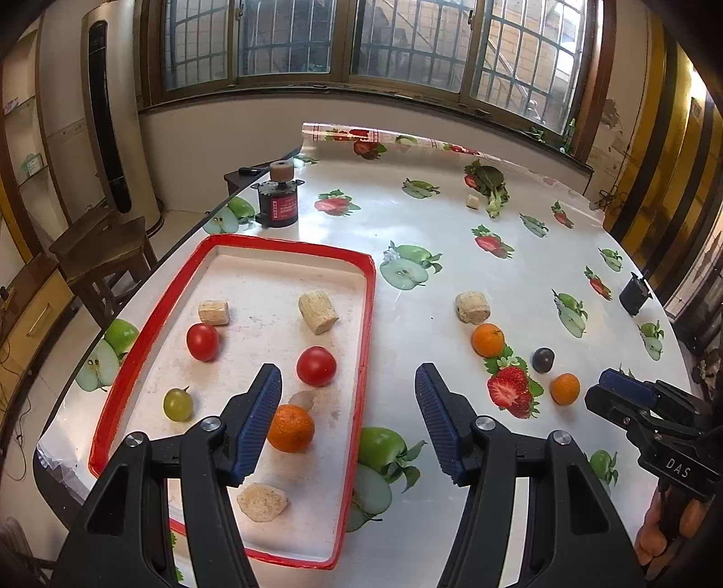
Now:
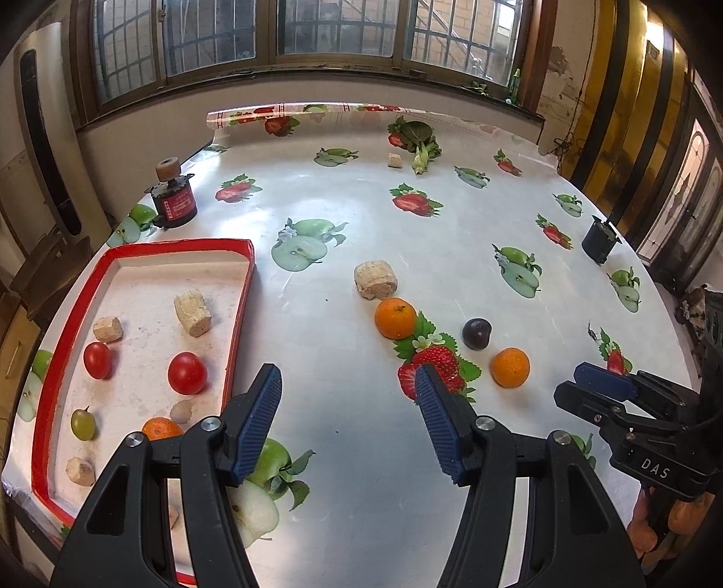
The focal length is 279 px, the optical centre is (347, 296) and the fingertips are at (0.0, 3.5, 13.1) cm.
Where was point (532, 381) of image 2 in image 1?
[578, 402]
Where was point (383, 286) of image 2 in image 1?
[481, 313]
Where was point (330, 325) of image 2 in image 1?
[435, 340]
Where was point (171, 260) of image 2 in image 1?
[282, 258]
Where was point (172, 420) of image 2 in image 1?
[301, 408]
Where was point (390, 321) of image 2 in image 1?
[486, 342]
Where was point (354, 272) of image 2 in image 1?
[456, 299]
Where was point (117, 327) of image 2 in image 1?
[227, 313]
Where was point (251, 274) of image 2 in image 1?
[374, 287]
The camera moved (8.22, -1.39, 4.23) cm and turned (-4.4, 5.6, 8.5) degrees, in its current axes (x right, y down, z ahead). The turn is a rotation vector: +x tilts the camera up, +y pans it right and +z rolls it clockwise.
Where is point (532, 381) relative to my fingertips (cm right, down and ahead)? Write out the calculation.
Match in image 1: (578, 402)
Lens distortion: too large to triangulate
Estimated depth ≈ 21.0 cm
Right of the camera ≈ 17.3 cm
Down from the camera ≈ 7.9 cm
From the fingertips = (right, down, depth) - fingertips = (17.3, 7.9, 21.0) - (0.0, 3.5, 13.1) = (17.3, 4.4, 7.9) cm
Would the fingertips close on that exact spot? no
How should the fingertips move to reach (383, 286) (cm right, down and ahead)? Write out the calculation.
Match in image 1: (481, 313)
Lens distortion: too large to triangulate
Estimated depth ≈ 24.2 cm
Right of the camera = (x - centre x) * depth / focal length = (383 - 347) * 24.2 / 279 = 3.1 cm
Down from the camera = (y - centre y) * depth / focal length = (286 - 296) * 24.2 / 279 = -0.9 cm
From the fingertips = (right, down, depth) - fingertips = (3.1, -0.9, 24.2) - (0.0, 3.5, 13.1) = (3.1, -4.4, 11.1) cm
Would the fingertips close on that exact spot? no
